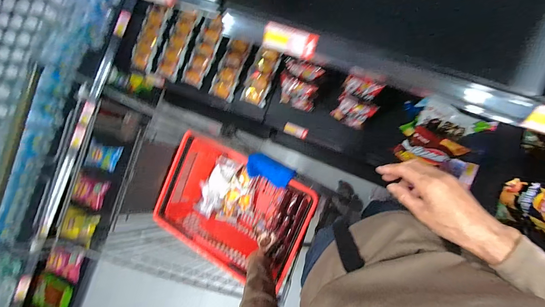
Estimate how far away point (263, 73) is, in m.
1.00
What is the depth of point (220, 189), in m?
0.93
